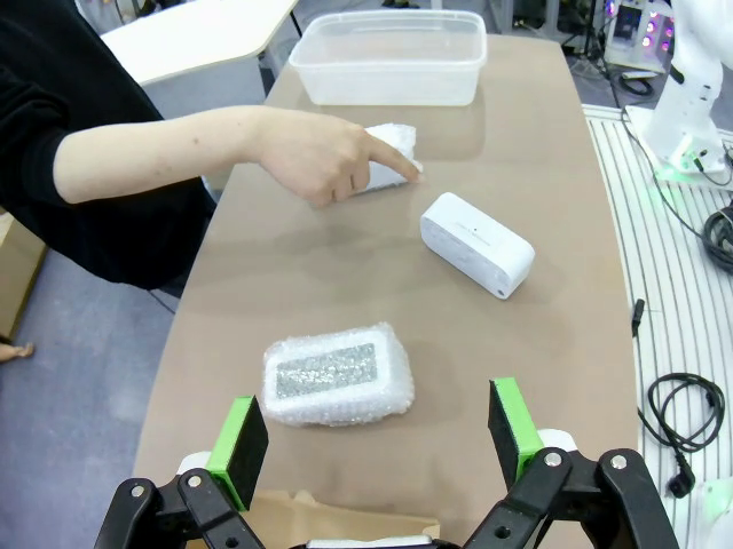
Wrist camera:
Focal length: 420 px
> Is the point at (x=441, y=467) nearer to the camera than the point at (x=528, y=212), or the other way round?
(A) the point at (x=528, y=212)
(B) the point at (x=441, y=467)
(B)
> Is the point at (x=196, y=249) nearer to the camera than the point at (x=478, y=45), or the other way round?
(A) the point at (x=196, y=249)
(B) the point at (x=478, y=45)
(B)
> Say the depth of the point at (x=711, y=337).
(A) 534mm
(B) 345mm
(A)
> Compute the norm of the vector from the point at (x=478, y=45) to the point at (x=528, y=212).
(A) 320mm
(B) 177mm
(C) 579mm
(A)
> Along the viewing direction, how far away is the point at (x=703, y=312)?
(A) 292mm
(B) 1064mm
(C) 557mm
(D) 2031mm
(C)
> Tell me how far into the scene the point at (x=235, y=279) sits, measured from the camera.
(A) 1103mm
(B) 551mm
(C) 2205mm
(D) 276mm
(B)
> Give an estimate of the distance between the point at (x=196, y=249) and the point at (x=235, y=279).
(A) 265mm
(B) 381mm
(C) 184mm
(A)
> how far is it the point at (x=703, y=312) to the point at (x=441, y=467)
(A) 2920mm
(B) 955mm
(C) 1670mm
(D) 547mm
(D)
